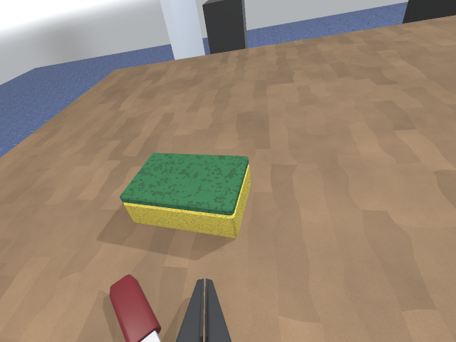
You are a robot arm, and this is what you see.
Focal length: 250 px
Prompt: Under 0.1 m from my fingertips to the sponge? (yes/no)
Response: yes

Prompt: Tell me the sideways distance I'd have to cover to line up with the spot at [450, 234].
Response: Looks like 0.143 m to the right.

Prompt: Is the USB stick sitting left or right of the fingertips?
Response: Left, judging by the image.

